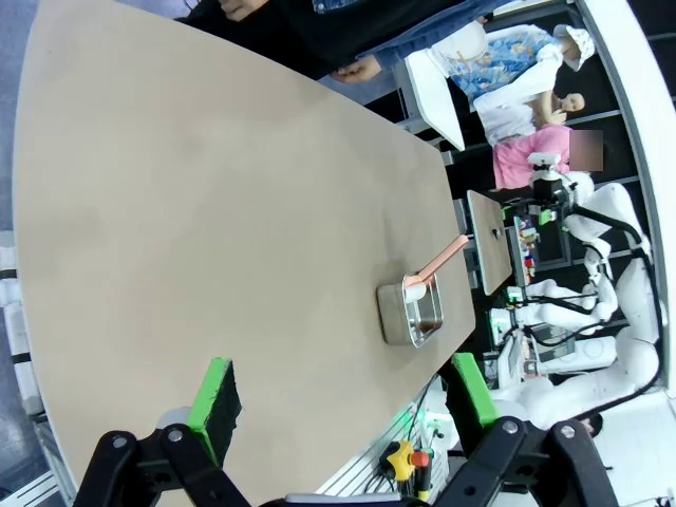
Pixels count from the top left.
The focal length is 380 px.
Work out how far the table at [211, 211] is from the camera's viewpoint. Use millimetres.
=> 380mm
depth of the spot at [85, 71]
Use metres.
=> 0.265m
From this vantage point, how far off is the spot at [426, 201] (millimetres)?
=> 962mm
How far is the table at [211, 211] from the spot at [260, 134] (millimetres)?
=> 142mm
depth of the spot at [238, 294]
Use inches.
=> 15.5in
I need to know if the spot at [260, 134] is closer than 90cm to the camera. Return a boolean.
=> true
